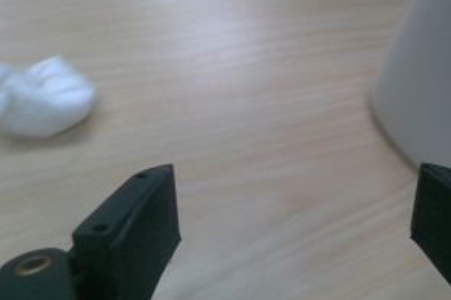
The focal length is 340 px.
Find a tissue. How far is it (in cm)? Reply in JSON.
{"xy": [33, 96], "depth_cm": 14.8}
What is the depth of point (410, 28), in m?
0.174
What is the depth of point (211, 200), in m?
0.165
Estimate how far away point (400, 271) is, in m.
0.161
